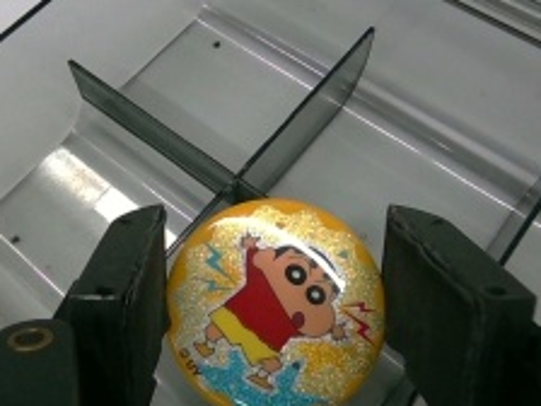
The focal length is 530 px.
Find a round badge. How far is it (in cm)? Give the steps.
Position in the image: (276, 303)
Edge pixels: (170, 310), (382, 310)
Span in the image = 382 - 170 = 212 px
Actual span ≈ 3.6 cm
Depth = focal length × actual span / span in the image = 530 × 3.6 / 212 = 9.0 cm
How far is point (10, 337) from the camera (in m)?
0.066
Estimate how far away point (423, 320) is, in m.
0.079
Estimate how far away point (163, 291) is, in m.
0.091
